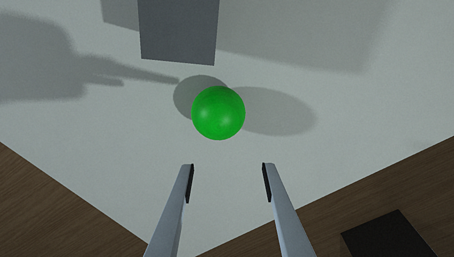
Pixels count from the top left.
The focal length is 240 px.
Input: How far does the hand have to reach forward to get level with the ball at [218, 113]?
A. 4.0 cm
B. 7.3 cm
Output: B
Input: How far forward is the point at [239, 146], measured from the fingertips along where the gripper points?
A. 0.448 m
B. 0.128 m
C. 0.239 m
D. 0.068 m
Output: B
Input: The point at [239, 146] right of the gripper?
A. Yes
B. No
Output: A
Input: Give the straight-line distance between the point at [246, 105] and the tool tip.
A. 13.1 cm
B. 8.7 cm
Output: A
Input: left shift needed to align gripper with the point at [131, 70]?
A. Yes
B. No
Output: A
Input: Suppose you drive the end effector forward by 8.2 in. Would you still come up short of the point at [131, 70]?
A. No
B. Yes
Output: A
